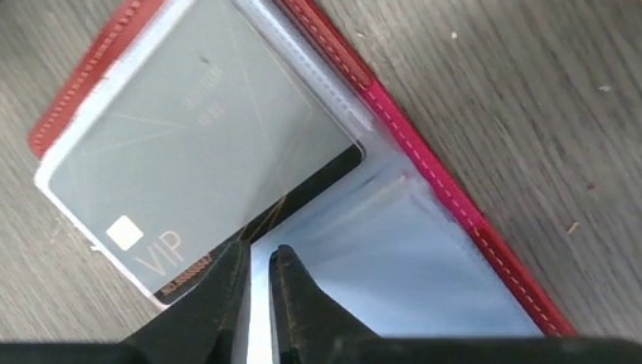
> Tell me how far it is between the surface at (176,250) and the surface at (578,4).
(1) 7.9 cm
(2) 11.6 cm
(2) 11.6 cm
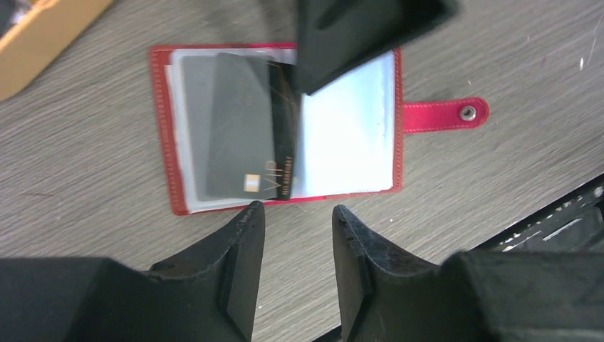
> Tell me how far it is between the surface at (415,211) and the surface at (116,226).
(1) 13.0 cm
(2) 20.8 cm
(2) 20.8 cm
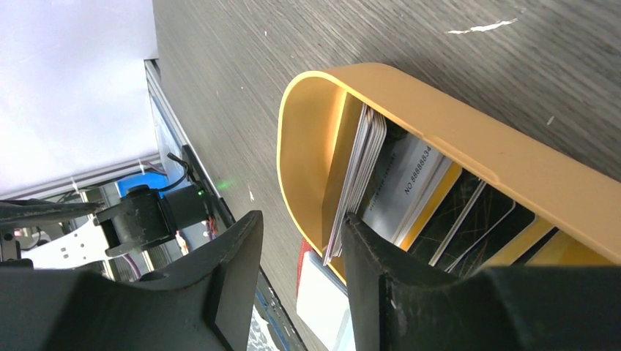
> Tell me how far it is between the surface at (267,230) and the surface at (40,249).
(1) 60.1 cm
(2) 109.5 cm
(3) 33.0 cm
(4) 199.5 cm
(3) 33.0 cm
